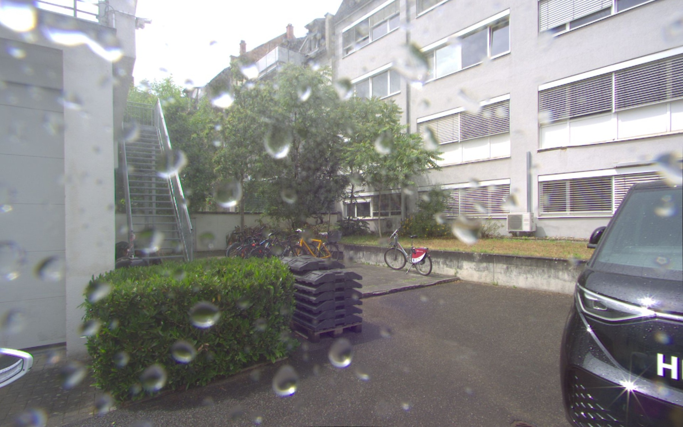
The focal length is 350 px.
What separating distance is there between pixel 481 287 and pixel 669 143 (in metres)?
7.23

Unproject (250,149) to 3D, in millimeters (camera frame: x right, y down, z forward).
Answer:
(-3517, -2579, 13381)

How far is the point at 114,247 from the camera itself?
453cm

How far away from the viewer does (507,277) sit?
774cm

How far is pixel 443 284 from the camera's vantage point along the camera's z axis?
26.8 feet

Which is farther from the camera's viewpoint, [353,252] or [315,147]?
[315,147]

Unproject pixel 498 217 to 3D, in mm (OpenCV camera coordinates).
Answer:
(6075, -94, 13589)

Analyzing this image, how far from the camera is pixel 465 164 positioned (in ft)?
47.4

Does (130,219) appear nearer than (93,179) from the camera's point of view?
No

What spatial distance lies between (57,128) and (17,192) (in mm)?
948

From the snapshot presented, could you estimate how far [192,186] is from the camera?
15167 millimetres

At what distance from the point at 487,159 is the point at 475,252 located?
6.78 m

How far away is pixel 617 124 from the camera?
425 inches

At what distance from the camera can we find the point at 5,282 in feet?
14.7

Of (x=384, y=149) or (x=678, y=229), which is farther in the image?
(x=384, y=149)

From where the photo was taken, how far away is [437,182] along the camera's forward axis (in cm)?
1545

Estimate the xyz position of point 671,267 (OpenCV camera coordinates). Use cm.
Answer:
(203, 28, 215)

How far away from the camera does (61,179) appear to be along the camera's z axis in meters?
4.81

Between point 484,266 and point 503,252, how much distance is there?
2.76ft

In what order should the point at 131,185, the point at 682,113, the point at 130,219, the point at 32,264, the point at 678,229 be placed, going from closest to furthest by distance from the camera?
the point at 678,229 → the point at 32,264 → the point at 130,219 → the point at 131,185 → the point at 682,113

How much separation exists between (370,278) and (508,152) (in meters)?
8.35

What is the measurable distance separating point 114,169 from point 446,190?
13150 mm

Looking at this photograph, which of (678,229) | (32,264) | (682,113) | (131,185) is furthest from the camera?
(682,113)
